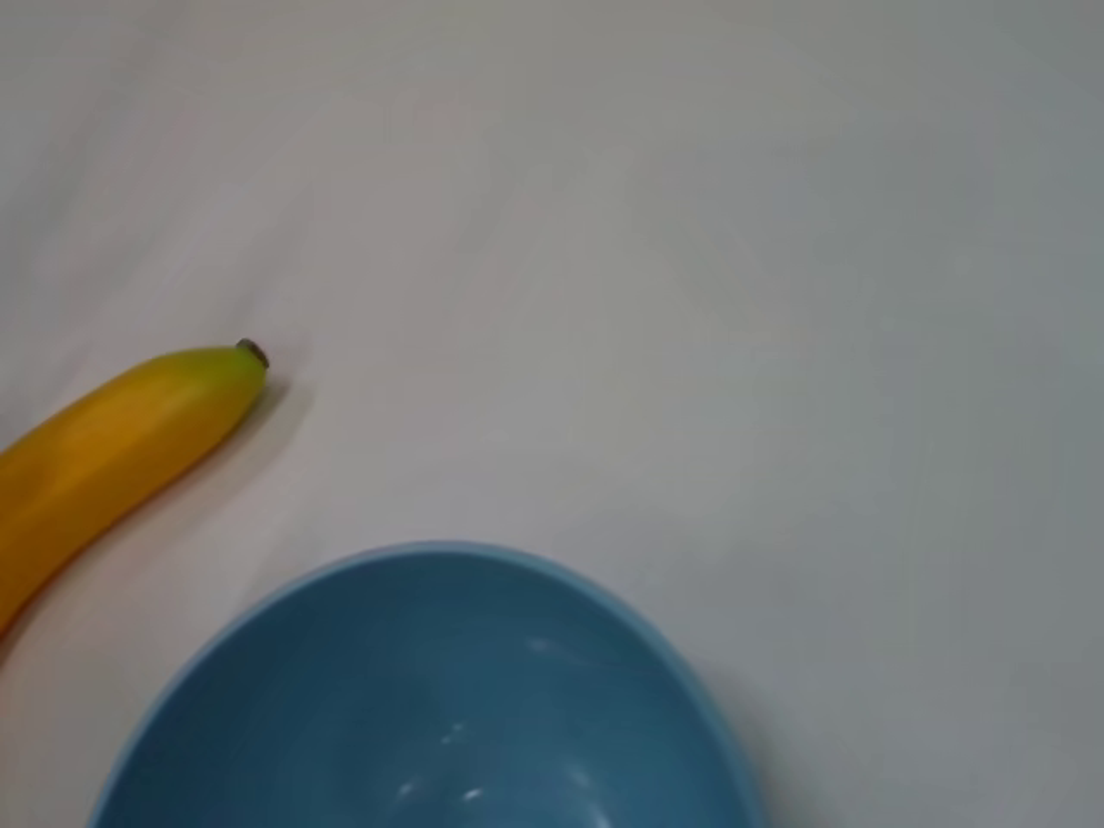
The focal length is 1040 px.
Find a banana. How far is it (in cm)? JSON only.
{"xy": [106, 452], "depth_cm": 35.2}
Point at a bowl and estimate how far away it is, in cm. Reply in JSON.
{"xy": [423, 685], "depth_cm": 27.1}
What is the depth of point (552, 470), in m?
0.33
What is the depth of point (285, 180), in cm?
44.7
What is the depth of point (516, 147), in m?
0.41
